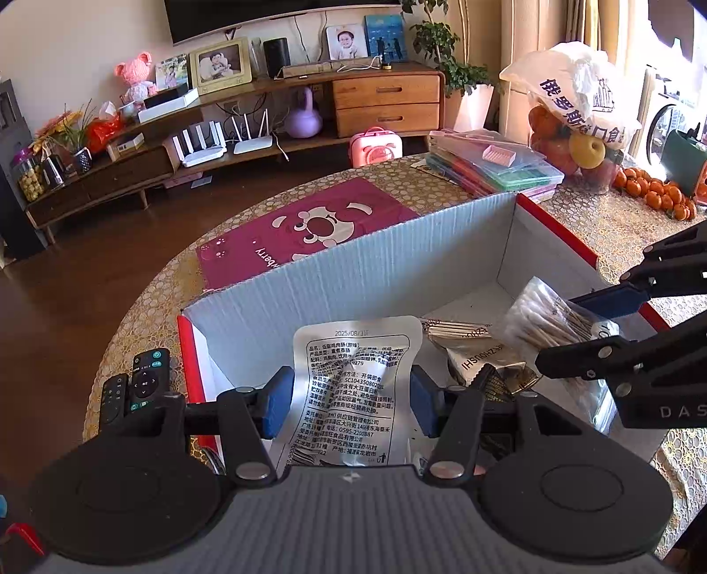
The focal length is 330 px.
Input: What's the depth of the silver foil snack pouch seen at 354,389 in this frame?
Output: 150mm.
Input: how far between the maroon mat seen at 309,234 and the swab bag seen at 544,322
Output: 284mm.
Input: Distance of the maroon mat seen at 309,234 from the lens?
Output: 379mm.
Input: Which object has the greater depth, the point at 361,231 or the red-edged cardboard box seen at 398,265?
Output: The point at 361,231.
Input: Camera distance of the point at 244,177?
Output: 1631mm.
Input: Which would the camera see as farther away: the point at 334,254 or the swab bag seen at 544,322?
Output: The point at 334,254.
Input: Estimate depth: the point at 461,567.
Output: 34mm.
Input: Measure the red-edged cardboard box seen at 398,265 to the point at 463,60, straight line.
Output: 1685mm.
